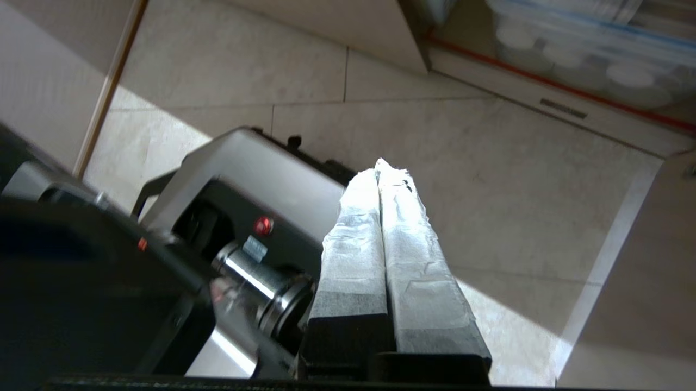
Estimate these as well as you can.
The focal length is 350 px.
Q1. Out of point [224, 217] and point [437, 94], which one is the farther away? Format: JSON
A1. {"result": "point [437, 94]"}

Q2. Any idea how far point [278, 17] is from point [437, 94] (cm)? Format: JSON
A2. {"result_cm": 39.4}

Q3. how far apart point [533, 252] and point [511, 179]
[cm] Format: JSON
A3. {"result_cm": 14.5}

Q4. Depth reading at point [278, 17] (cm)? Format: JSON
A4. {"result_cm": 78.1}

